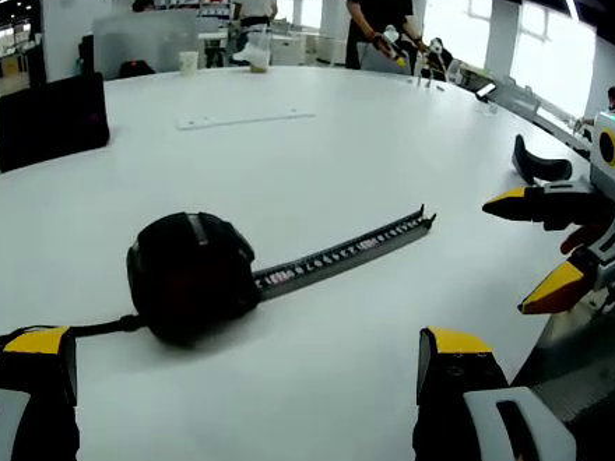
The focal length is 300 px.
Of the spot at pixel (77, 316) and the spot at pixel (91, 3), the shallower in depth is the spot at pixel (77, 316).
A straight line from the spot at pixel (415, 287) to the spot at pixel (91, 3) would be 4938 mm long.
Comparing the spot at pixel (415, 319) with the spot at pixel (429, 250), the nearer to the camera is the spot at pixel (415, 319).
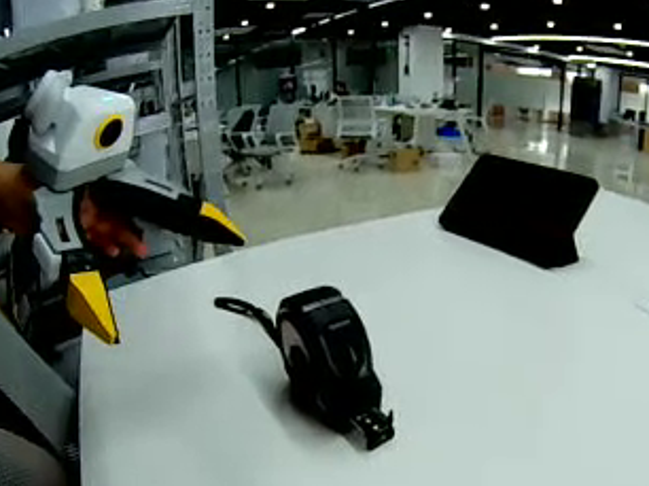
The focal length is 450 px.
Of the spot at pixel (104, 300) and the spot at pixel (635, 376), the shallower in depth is the spot at pixel (104, 300).
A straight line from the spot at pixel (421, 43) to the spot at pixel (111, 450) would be 5731 mm long.
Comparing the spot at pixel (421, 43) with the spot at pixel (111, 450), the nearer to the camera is the spot at pixel (111, 450).
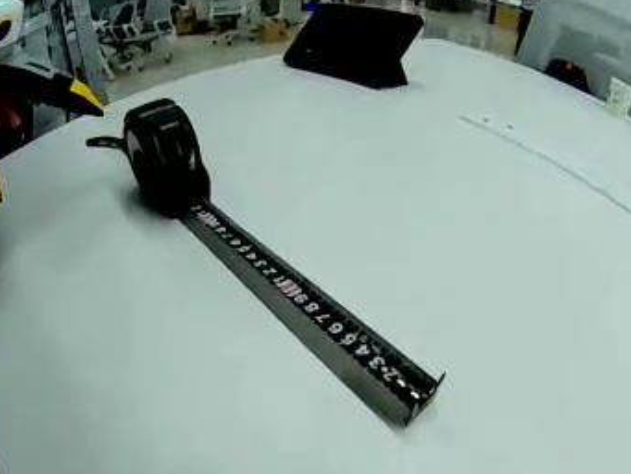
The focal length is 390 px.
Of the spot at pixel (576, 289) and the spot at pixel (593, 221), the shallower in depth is the spot at pixel (576, 289).
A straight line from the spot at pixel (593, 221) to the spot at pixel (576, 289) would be 111 mm long.
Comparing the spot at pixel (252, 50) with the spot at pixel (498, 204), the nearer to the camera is the spot at pixel (498, 204).
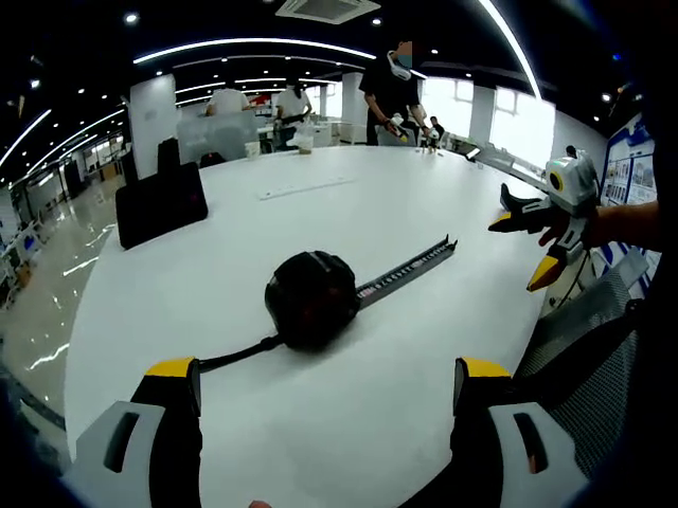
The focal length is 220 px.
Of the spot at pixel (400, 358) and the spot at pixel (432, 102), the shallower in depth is the spot at pixel (400, 358).
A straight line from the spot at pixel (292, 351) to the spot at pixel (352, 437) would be 104 mm long.
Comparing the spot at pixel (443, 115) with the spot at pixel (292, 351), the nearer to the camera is the spot at pixel (292, 351).
